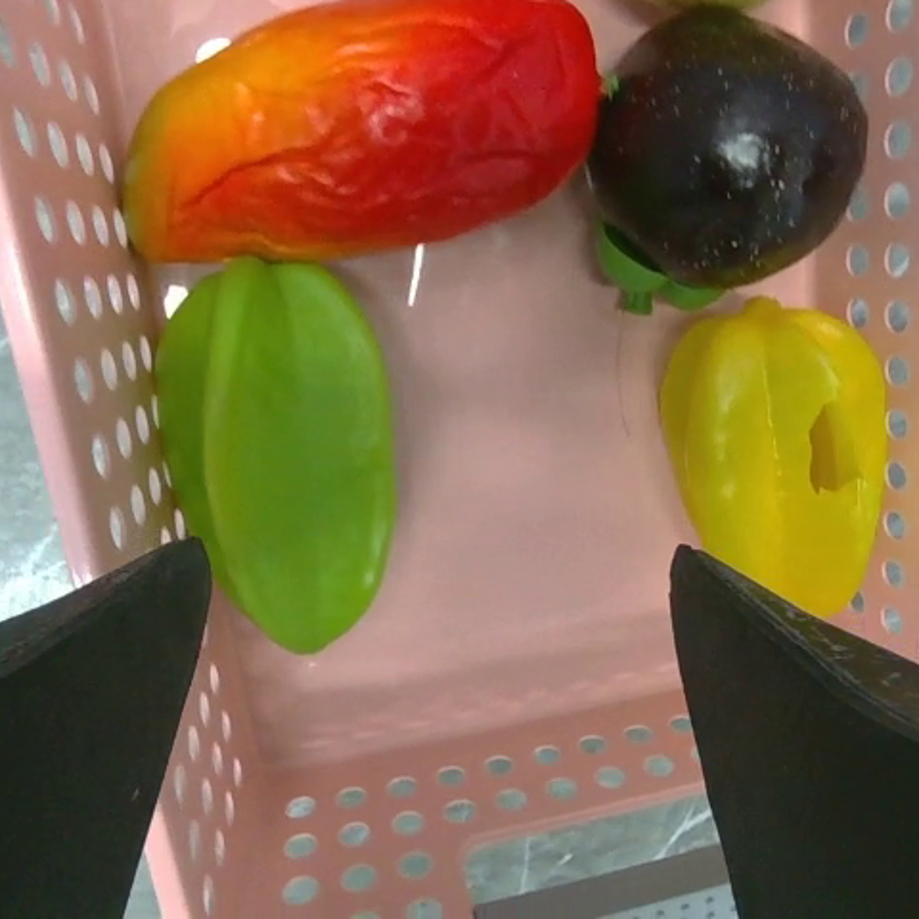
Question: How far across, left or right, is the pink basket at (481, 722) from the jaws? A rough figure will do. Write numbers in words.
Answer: one centimetre right

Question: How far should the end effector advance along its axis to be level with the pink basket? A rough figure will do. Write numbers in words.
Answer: two centimetres

